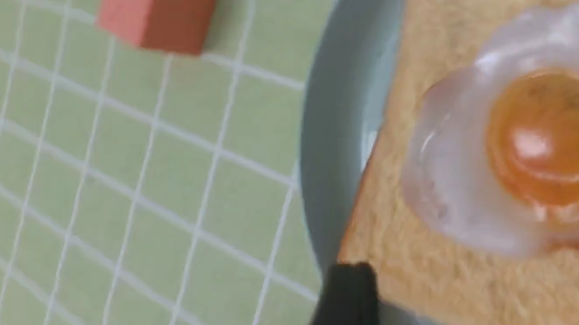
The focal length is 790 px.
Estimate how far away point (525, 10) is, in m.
0.23
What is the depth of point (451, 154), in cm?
24.3
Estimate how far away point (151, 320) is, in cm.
38.0
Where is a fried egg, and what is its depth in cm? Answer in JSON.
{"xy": [548, 150], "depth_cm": 22.3}
